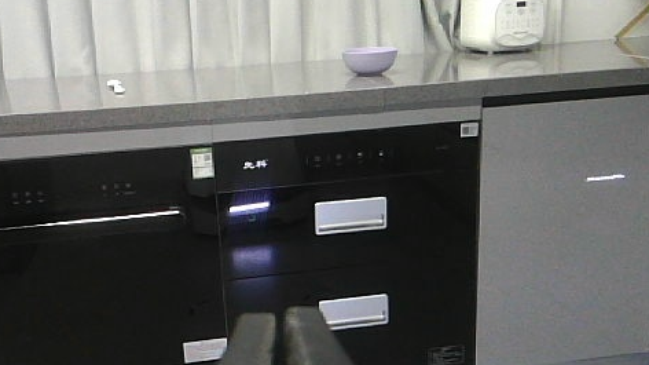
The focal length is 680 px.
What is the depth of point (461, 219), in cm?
155.3
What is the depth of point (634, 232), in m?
1.619
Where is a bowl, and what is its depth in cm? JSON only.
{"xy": [367, 61], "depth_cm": 157.8}
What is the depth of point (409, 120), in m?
1.468
